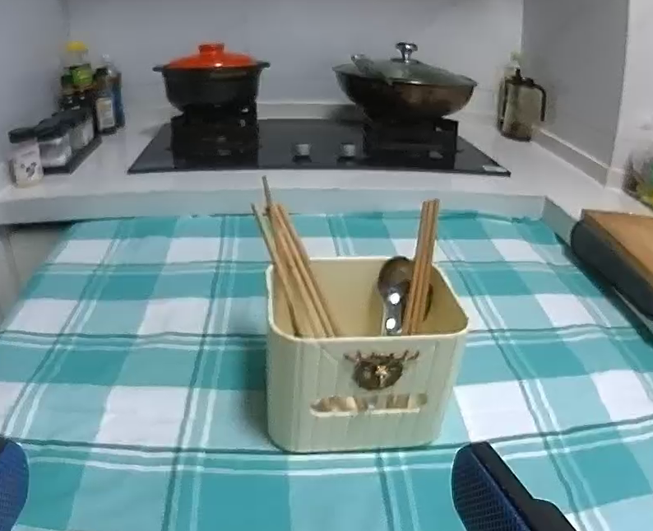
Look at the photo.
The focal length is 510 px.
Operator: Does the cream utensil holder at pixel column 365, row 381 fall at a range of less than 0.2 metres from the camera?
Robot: no
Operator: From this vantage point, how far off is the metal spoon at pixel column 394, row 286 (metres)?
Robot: Around 0.473 metres.
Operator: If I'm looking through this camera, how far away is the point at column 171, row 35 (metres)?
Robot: Its depth is about 1.199 metres.
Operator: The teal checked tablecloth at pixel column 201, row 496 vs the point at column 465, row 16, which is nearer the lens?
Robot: The teal checked tablecloth at pixel column 201, row 496 is closer to the camera.
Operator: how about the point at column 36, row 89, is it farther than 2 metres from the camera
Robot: no
